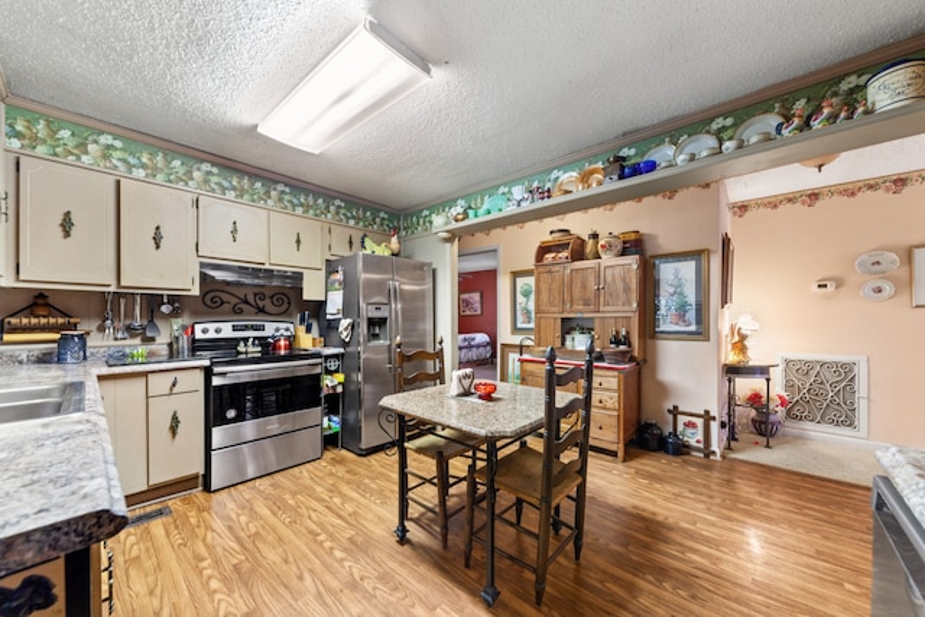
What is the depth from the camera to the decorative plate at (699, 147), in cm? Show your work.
Edge pixels: (675, 154), (720, 143)
Actual size across the view ≈ 28.6 cm
Size in pixels = √((720 - 675)² + (154 - 143)²) = 46 px
Focal length ≈ 360 px
Depth = focal length × actual size / size in pixels = 360 × 28.6 / 46 = 223.8 cm
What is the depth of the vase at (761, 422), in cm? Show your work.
Edge pixels: (751, 422), (782, 422)
Actual size across the view ≈ 31.6 cm
Size in pixels = 782 - 751 = 31 px
Depth = focal length × actual size / size in pixels = 360 × 31.6 / 31 = 367.0 cm
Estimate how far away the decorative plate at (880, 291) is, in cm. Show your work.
Edge pixels: (861, 290), (895, 290)
Actual size across the view ≈ 31.8 cm
Size in pixels = 895 - 861 = 34 px
Depth = focal length × actual size / size in pixels = 360 × 31.8 / 34 = 336.7 cm
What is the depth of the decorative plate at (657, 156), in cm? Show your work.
Edge pixels: (642, 160), (675, 160)
Actual size across the view ≈ 21.4 cm
Size in pixels = 675 - 642 = 33 px
Depth = focal length × actual size / size in pixels = 360 × 21.4 / 33 = 233.5 cm
